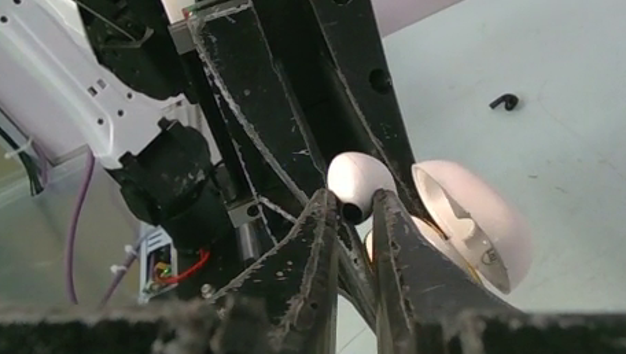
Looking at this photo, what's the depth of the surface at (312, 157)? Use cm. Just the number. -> 19.6
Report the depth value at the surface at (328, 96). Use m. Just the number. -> 0.219
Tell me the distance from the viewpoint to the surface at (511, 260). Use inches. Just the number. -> 5.6
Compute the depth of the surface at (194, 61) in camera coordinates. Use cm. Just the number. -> 21.5
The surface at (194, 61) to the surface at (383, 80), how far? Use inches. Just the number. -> 2.7
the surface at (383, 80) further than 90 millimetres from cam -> Yes.
